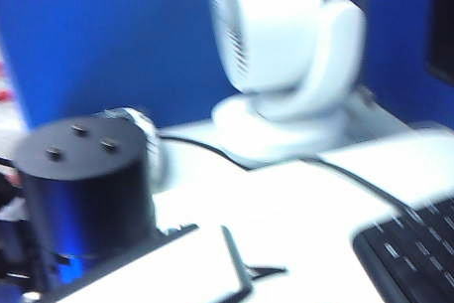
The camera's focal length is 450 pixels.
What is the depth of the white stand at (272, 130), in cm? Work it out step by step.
Actual size ≈ 20.2 cm
Edges: (214, 123), (343, 140)
Size in pixels = √((343 - 214)² + (140 - 123)²) = 130 px
Distance from the camera = focal length × actual size / size in pixels = 450 × 20.2 / 130 = 69.9 cm
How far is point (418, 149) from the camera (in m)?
0.576
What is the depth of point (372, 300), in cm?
37.9
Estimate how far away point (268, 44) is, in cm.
56.0
